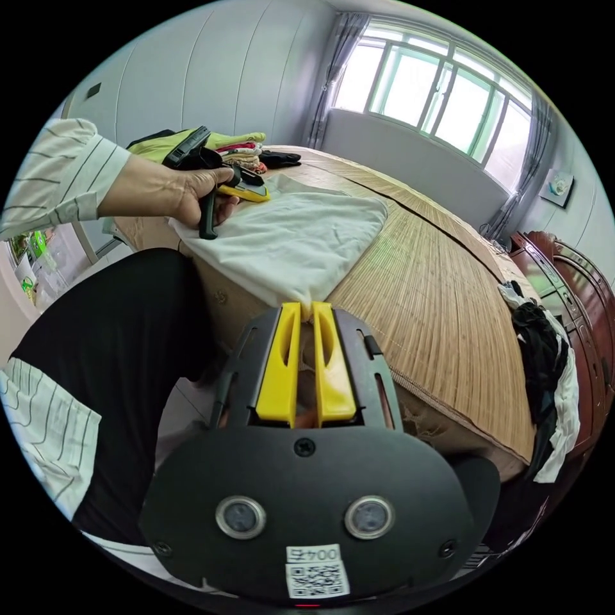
depth reading for the spot at pixel (193, 247) (centimeters) = 22.7
depth reading for the spot at pixel (314, 207) (centimeters) = 33.3
depth reading for the spot at pixel (339, 245) (centimeters) = 27.0
depth reading for the spot at pixel (411, 343) (centimeters) = 21.5
depth reading for the spot at pixel (387, 297) (centimeters) = 25.3
depth reading for the spot at pixel (462, 284) (centimeters) = 36.9
line length the spot at pixel (191, 423) to the spot at pixel (411, 343) (centimeters) = 74.3
